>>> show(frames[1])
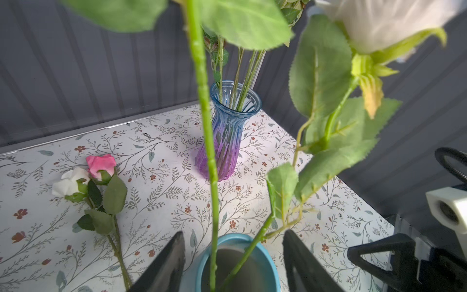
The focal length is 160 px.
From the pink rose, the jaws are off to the right as seen in the photo.
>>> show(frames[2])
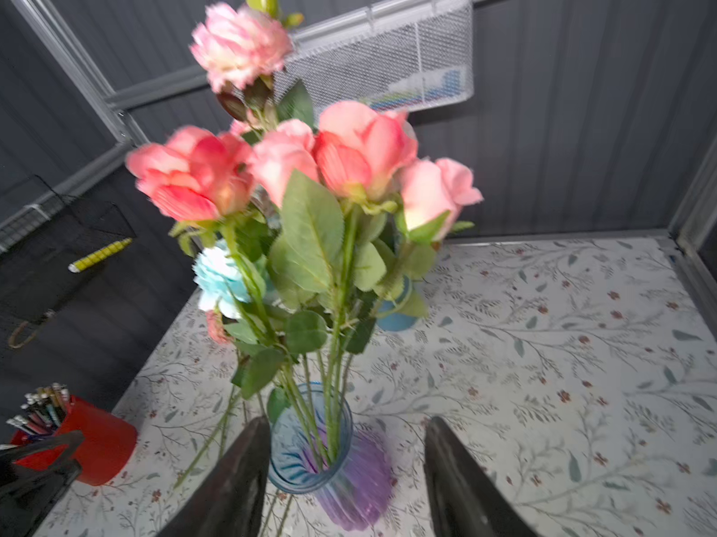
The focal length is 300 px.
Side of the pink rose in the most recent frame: left.
